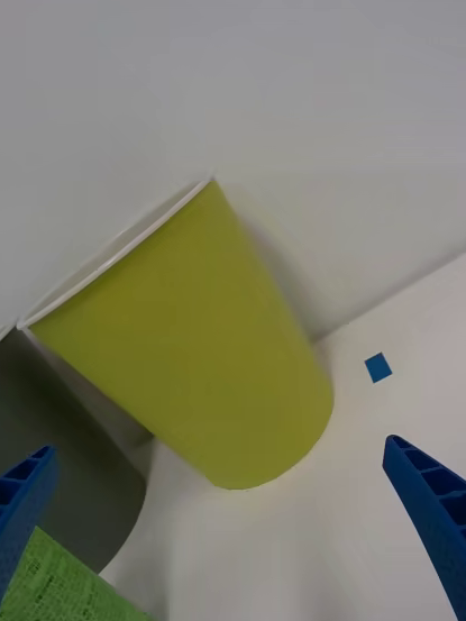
Question: Of the point at column 354, row 149 and the point at column 193, row 294, which has the smaller depth?
Answer: the point at column 193, row 294

Question: Of the point at column 163, row 20 and the point at column 44, row 233, which has the smaller depth?
Answer: the point at column 163, row 20

Question: Of the point at column 419, row 327 and the point at column 381, row 300, which has the smaller depth?
Answer: the point at column 419, row 327

Question: Please estimate how far the point at column 57, row 233 lies from the point at column 354, row 149. Give it in centimeters.
Answer: 31.6 cm

